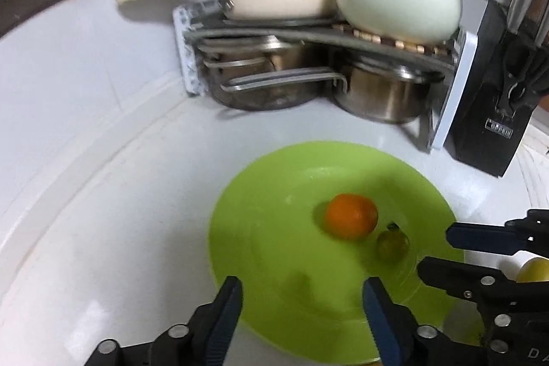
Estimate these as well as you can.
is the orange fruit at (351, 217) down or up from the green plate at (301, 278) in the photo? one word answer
Up.

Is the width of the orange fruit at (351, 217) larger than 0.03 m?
Yes.

